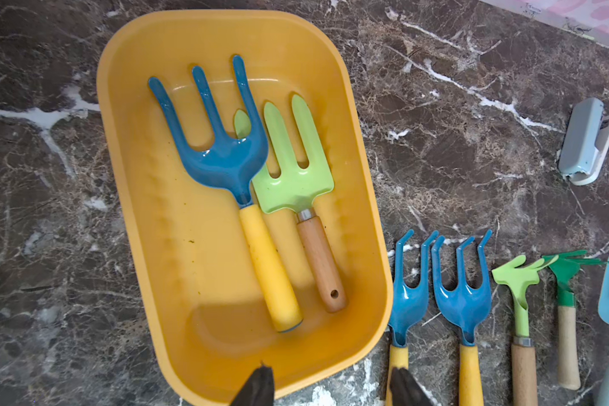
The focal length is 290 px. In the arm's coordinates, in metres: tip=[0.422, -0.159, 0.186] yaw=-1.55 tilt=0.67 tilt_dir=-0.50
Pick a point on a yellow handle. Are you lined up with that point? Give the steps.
Yellow handle: at (271, 269)
Going straight down, the gripper lands at: (265, 305)
Error right in the image ~ 0.003 m
Error up in the image ~ 0.028 m
Image right, in the arm's axes = (cos(yaw), sin(yaw)) = (cos(-1.55), sin(-1.55)) = (0.021, -1.000)
Image up, in the arm's axes = (-sin(yaw), cos(yaw)) = (1.000, 0.021)
Move = error right * image right + error up * image up = 0.003 * (0.021, -1.000) + 0.028 * (1.000, 0.021) = (0.028, -0.002) m
Target = tip + move = (0.422, -0.159) + (0.028, -0.002) = (0.450, -0.161) m
Length of the move = sqrt(0.028**2 + (-0.002)**2) = 0.028 m
Lined up (within 0.02 m)? 0.028 >= 0.02, so no
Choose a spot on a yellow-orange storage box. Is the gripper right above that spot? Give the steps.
Yellow-orange storage box: at (179, 254)
Going straight down, the gripper lands at: (265, 305)
Error right in the image ~ -0.066 m
Error up in the image ~ 0.039 m
Image right, in the arm's axes = (cos(yaw), sin(yaw)) = (cos(-1.55), sin(-1.55)) = (0.021, -1.000)
Image up, in the arm's axes = (-sin(yaw), cos(yaw)) = (1.000, 0.021)
Move = error right * image right + error up * image up = -0.066 * (0.021, -1.000) + 0.039 * (1.000, 0.021) = (0.038, 0.067) m
Target = tip + move = (0.422, -0.159) + (0.038, 0.067) = (0.460, -0.092) m
Length of the move = sqrt(0.038**2 + 0.067**2) = 0.077 m
Lined up (within 0.02 m)? 0.077 >= 0.02, so no
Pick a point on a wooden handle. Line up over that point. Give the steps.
Wooden handle: at (294, 179)
Going straight down, the gripper lands at: (265, 305)
Error right in the image ~ 0.023 m
Error up in the image ~ 0.102 m
Image right, in the arm's axes = (cos(yaw), sin(yaw)) = (cos(-1.55), sin(-1.55)) = (0.021, -1.000)
Image up, in the arm's axes = (-sin(yaw), cos(yaw)) = (1.000, 0.021)
Move = error right * image right + error up * image up = 0.023 * (0.021, -1.000) + 0.102 * (1.000, 0.021) = (0.102, -0.021) m
Target = tip + move = (0.422, -0.159) + (0.102, -0.021) = (0.524, -0.180) m
Length of the move = sqrt(0.102**2 + (-0.021)**2) = 0.104 m
Lined up already (within 0.02 m)? 0.104 >= 0.02, so no
